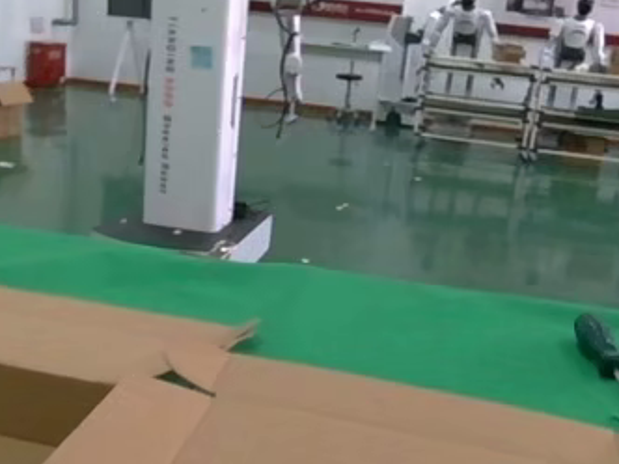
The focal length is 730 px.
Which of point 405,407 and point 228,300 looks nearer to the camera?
point 405,407

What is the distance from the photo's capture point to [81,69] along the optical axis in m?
7.079

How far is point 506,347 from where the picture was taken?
0.665 meters

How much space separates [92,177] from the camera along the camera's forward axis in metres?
4.370

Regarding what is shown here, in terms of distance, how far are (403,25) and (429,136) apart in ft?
3.210

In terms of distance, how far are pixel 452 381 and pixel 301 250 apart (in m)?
2.848

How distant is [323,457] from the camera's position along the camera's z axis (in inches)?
15.04

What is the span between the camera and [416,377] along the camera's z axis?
0.596 metres

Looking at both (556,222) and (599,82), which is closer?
(556,222)

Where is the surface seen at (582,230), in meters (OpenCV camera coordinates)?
(1.581, -0.009, 4.226)

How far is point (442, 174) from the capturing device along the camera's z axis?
5277 millimetres

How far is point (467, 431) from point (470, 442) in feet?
0.034

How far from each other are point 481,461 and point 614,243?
13.026 feet

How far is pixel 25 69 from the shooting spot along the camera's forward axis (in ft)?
22.174

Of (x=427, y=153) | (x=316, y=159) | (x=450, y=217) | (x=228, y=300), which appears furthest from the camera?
(x=427, y=153)

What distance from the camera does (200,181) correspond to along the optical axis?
2.603m

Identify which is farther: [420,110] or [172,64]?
[420,110]

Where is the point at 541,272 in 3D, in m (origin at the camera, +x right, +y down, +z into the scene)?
(1.098, 0.196, 3.450)

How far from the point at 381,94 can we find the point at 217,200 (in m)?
4.189

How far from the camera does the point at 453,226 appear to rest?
4064 millimetres

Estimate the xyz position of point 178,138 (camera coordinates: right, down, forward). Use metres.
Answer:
(-0.459, -0.324, 2.572)

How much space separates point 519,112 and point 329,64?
1.731 m

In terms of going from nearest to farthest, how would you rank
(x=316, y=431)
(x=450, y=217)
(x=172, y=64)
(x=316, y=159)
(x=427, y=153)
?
(x=316, y=431), (x=172, y=64), (x=450, y=217), (x=316, y=159), (x=427, y=153)
